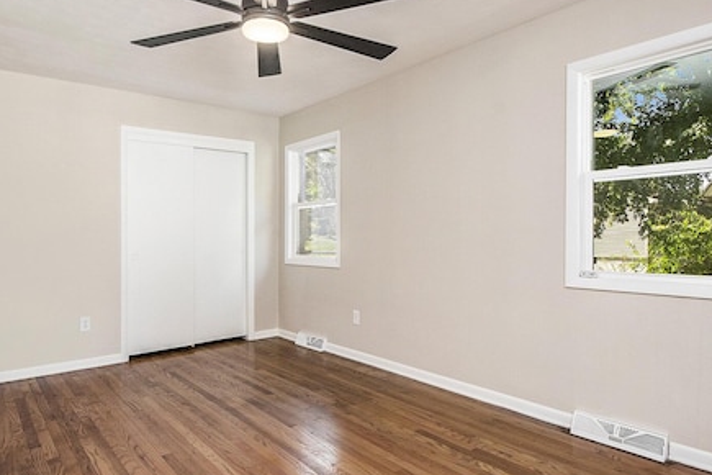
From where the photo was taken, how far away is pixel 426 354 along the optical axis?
3.89 meters

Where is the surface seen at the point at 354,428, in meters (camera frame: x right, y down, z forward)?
(-0.01, 1.16, 3.00)

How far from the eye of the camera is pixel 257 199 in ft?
17.8

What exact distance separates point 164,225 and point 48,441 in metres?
2.40

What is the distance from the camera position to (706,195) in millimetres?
2521

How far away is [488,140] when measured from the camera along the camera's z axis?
11.2 feet

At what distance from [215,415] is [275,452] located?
72 centimetres

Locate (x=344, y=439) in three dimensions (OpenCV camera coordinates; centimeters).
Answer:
(-7, 116, 283)

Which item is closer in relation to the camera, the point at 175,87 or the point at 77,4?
the point at 77,4

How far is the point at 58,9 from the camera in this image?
2872mm

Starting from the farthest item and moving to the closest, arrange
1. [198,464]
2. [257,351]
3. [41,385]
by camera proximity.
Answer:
[257,351] → [41,385] → [198,464]

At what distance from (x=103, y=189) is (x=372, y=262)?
2534 millimetres

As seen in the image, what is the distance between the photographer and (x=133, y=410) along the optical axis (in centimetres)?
329

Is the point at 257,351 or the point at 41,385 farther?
the point at 257,351

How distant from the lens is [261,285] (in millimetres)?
5472

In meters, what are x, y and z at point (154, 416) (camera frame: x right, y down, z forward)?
(-1.30, 1.16, 3.17)

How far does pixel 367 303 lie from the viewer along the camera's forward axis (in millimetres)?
4440

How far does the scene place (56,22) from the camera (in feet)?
9.97

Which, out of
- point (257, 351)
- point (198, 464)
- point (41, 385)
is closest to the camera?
point (198, 464)

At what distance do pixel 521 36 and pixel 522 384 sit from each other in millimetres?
2286

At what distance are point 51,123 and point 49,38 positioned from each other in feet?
3.42

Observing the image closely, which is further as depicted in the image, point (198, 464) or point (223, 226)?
point (223, 226)

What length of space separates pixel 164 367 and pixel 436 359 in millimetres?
2381
